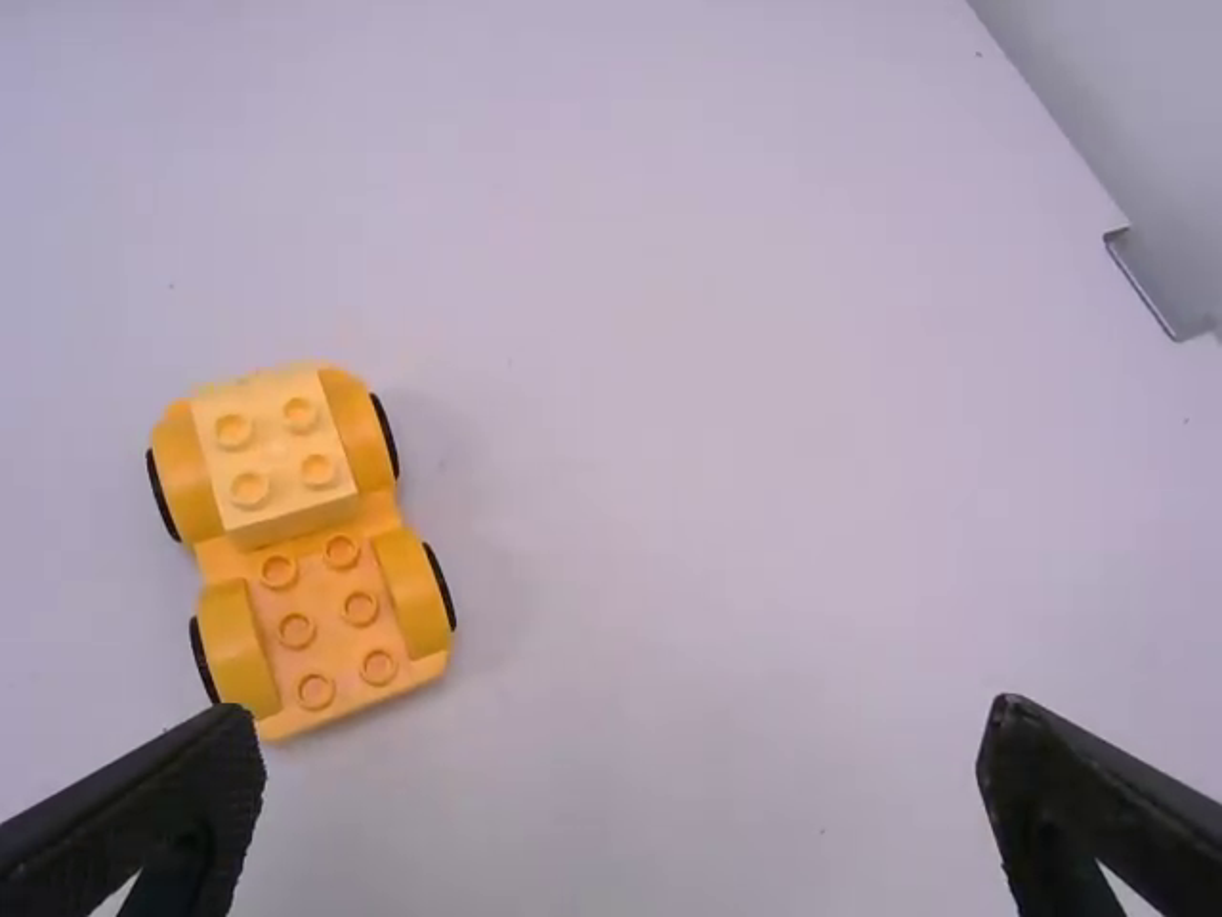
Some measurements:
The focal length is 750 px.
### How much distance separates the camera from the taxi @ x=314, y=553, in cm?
Around 19.4 centimetres.

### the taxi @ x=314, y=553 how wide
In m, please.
roughly 0.052 metres

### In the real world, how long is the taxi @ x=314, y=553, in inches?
Looks like 3.5 inches.

